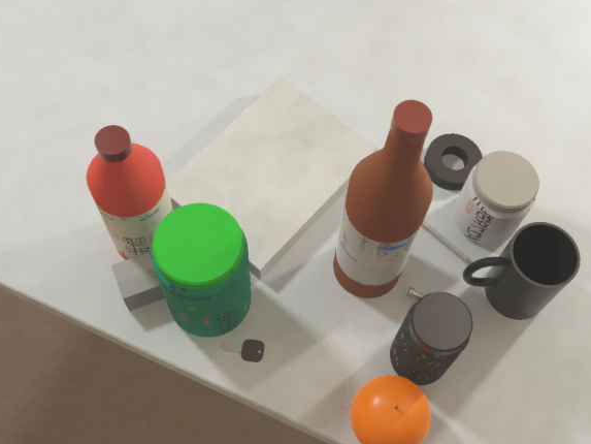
Find the distance between point <363, 400> and the key near <248, 350>. [cm] A rough figure will do. Answer in JSON.
Answer: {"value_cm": 14}
What depth would a depth sensor at the camera report for the key near <248, 350> in cm? A rough figure will do. Answer in JSON.
Answer: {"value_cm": 79}
Find the distance between the jar near <203, 268> and the camera. [cm] A rough figure will do. Answer in JSON.
Answer: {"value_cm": 67}
Of point <498, 309> and point <141, 175>, which lies nearer to the camera? Answer in JSON.
Answer: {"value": "point <141, 175>"}
